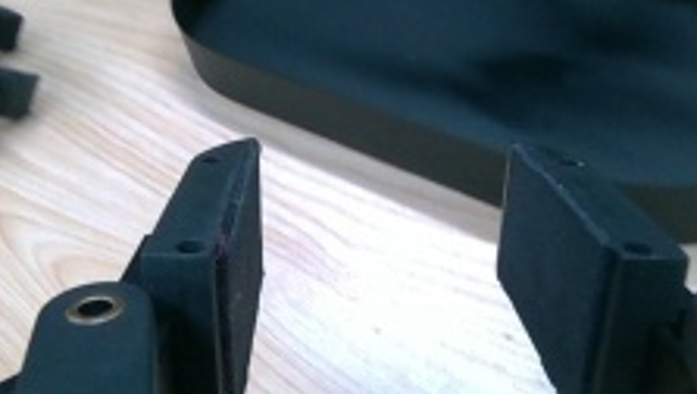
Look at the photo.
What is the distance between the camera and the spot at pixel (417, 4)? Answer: approximately 33.0 cm
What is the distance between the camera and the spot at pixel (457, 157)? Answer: approximately 23.5 cm
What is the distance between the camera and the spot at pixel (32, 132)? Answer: approximately 31.6 cm
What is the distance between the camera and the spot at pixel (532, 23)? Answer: approximately 30.5 cm
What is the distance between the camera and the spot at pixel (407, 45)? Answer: approximately 30.9 cm
